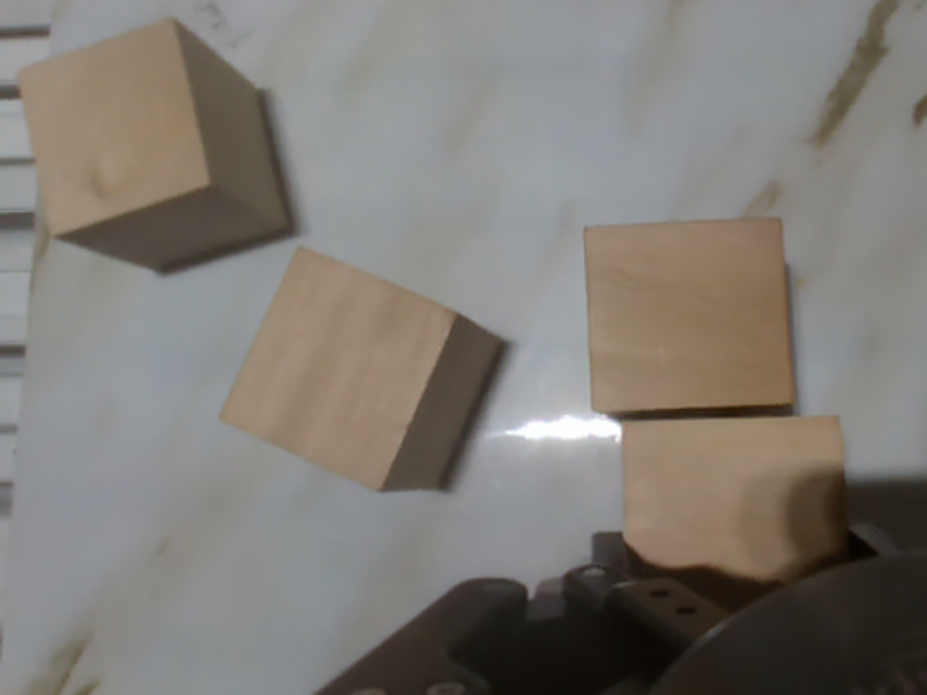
If a zoomed-in crop is centered on the cube at (x=688, y=296) and I want it on the block at (x=359, y=384) instead, which way do I slide the crop, right or left? left
Suppose I flip the picture like a mirror. Where does the cube at (x=688, y=296) land relative to the block at (x=359, y=384): right or left? left
